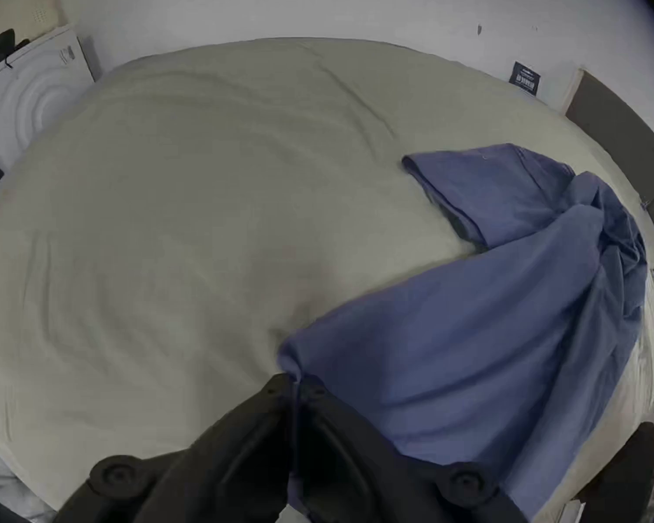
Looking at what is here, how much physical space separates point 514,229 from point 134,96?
58.5 cm

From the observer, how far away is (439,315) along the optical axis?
0.141 metres

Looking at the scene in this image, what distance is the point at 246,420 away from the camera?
0.220 feet

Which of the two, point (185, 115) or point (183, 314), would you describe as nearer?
point (183, 314)

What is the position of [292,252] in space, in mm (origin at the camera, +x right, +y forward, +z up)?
(-20, 146, 6)

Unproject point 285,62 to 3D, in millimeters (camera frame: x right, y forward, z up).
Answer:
(-63, 358, 369)

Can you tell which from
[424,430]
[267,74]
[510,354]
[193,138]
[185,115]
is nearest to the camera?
[424,430]

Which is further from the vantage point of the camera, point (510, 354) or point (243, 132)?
point (243, 132)

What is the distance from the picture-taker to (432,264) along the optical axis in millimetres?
152

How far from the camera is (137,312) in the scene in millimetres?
116

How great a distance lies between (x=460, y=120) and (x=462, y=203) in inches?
7.53

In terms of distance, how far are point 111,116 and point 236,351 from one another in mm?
441

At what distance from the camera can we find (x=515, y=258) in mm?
164

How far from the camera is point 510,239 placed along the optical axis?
0.570 feet

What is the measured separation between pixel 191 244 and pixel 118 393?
104 mm

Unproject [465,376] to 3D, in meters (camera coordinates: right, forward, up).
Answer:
(0.089, 0.130, -0.070)

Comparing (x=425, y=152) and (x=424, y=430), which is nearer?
(x=424, y=430)

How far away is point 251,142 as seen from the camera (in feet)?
0.658

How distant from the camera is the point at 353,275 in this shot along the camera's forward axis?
0.466ft

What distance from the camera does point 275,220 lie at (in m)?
0.157

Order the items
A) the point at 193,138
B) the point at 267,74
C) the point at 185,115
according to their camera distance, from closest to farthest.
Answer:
the point at 193,138, the point at 185,115, the point at 267,74

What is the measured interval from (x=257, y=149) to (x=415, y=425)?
9.15 inches

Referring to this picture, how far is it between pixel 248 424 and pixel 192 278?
96mm
